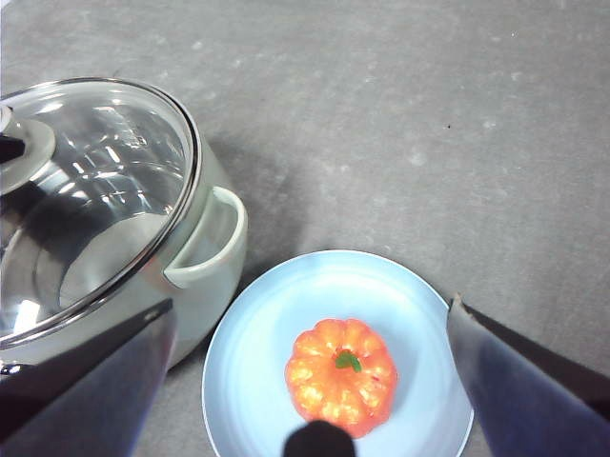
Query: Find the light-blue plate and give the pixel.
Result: [258, 344]
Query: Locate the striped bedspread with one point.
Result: I can't tell, because I don't see any striped bedspread.
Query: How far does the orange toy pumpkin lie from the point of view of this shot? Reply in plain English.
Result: 28.2 cm from the camera.
